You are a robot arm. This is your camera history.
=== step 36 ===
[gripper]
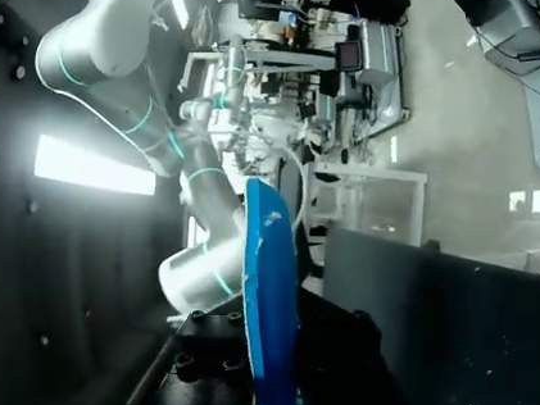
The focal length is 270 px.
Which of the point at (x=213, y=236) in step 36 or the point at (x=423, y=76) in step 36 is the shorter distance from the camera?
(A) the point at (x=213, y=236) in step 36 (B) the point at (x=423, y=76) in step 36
(A)
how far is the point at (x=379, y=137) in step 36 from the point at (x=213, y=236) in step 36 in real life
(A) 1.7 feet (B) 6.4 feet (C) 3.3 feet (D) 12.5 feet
(B)
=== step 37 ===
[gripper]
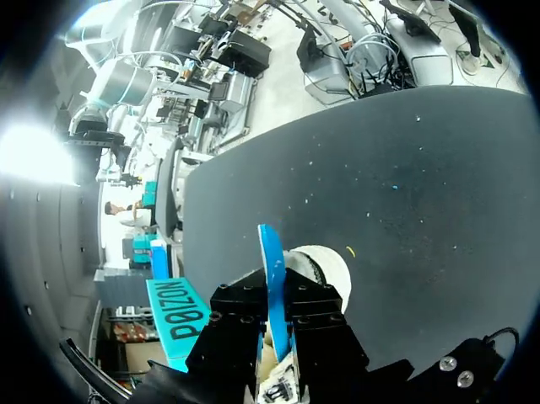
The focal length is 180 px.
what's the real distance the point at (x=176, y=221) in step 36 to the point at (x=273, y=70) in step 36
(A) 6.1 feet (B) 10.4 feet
(B)
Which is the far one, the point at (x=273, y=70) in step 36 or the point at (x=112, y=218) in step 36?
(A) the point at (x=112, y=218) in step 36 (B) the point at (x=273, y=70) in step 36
(A)
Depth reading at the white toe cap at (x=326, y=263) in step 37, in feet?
0.5 feet
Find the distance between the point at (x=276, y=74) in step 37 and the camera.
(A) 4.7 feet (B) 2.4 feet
(A)
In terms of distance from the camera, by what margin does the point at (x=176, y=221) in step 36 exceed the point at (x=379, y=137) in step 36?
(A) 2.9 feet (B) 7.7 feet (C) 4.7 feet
(B)
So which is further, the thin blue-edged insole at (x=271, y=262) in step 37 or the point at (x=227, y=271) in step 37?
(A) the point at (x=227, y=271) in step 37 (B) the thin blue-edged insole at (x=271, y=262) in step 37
(A)
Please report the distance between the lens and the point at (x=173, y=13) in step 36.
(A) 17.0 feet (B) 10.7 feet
(B)
